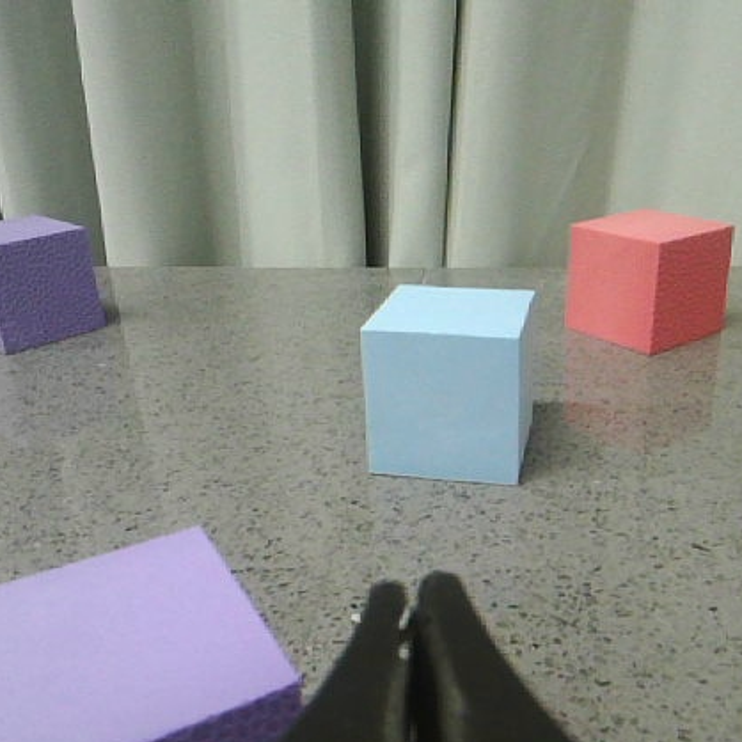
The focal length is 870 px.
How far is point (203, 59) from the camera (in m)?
0.613
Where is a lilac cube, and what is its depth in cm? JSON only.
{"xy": [89, 700], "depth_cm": 15.0}
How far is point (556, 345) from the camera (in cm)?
47.3
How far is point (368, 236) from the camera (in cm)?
64.8
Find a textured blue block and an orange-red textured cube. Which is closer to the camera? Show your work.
Textured blue block: at (448, 389), depth ≈ 32.6 cm
Orange-red textured cube: at (650, 270), depth ≈ 44.1 cm
Depths: 32.6 < 44.1
Closer to the camera: textured blue block
